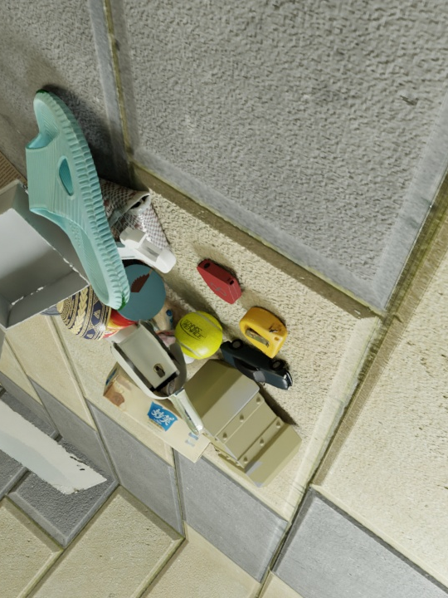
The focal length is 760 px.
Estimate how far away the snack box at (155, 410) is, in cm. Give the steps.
Edges: (106, 378), (205, 450)
Physical size across the line of sight: about 22.6 cm
Apparent size = sqrt((205 - 106)^2 + (450 - 378)^2) = 122 px
Depth = focal length * physical size / apparent size = 760 * 22.6 / 122 = 140.8 cm
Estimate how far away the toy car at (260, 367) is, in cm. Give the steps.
Edges: (220, 348), (292, 381)
Physical size across the line of sight: about 10.9 cm
Apparent size = sqrt((292 - 220)^2 + (381 - 348)^2) = 79 px
Depth = focal length * physical size / apparent size = 760 * 10.9 / 79 = 104.9 cm
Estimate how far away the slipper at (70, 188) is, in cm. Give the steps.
Edges: (45, 91), (108, 306)
Physical size across the line of sight: about 26.5 cm
Apparent size = sqrt((108 - 45)^2 + (306 - 91)^2) = 224 px
Depth = focal length * physical size / apparent size = 760 * 26.5 / 224 = 89.9 cm
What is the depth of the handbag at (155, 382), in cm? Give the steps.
Edges: (115, 337), (203, 431)
Physical size across the line of sight: about 18.0 cm
Apparent size = sqrt((203 - 115)^2 + (431 - 337)^2) = 129 px
Depth = focal length * physical size / apparent size = 760 * 18.0 / 129 = 106.0 cm
